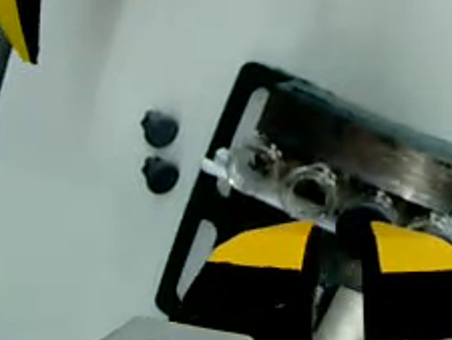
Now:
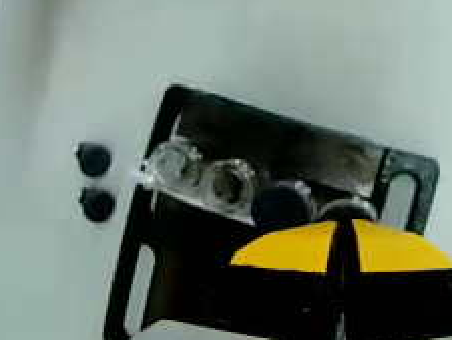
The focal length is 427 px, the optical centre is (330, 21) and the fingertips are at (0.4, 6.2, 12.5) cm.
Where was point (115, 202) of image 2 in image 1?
[178, 175]
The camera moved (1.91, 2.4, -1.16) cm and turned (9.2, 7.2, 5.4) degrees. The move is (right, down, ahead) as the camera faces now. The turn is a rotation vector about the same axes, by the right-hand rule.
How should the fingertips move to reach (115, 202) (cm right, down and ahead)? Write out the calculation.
Match in image 1: (178, 175)
Lens distortion: too large to triangulate
Depth ≈ 18.6 cm
Right of the camera ≈ -11.1 cm
Down from the camera ≈ 9.4 cm
Offset = (right, down, depth) - fingertips = (-11.1, 9.4, 18.6) - (0.4, 6.2, 12.5) = (-11.5, 3.2, 6.1) cm
Between the fingers? no
